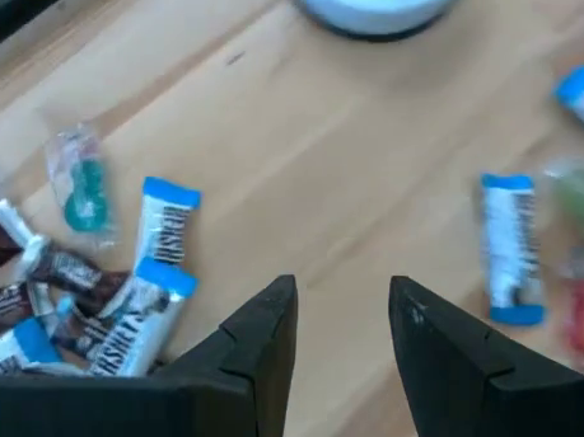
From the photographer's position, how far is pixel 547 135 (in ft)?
0.860

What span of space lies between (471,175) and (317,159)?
0.100 metres

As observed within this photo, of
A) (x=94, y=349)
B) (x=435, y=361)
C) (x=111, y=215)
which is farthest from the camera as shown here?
(x=111, y=215)

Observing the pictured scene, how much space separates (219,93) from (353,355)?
0.618 ft

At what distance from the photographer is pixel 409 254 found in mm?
257

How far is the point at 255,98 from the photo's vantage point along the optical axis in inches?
10.72

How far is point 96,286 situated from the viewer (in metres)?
0.247

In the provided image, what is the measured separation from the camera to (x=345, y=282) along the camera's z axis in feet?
0.841

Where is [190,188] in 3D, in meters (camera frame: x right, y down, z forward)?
(-0.065, -0.019, 0.267)

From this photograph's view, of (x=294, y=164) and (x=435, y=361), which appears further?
(x=294, y=164)

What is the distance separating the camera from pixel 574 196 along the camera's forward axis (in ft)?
0.813

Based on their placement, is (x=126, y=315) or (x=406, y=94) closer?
(x=126, y=315)

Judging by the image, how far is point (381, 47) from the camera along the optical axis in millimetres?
273

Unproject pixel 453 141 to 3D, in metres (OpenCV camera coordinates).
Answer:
(0.105, -0.050, 0.264)

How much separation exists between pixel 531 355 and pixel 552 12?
29.8 cm

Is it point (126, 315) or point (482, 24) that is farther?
point (482, 24)

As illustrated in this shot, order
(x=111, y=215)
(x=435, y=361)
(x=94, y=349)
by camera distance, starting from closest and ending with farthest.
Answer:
(x=435, y=361)
(x=94, y=349)
(x=111, y=215)

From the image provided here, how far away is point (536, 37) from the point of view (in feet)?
0.886

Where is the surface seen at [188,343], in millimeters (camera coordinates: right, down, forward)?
(-63, 77, 256)

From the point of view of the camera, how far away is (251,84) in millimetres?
274

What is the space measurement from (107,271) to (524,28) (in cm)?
31.4

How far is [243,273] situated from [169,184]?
0.072 metres

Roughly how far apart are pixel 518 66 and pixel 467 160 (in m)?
0.074
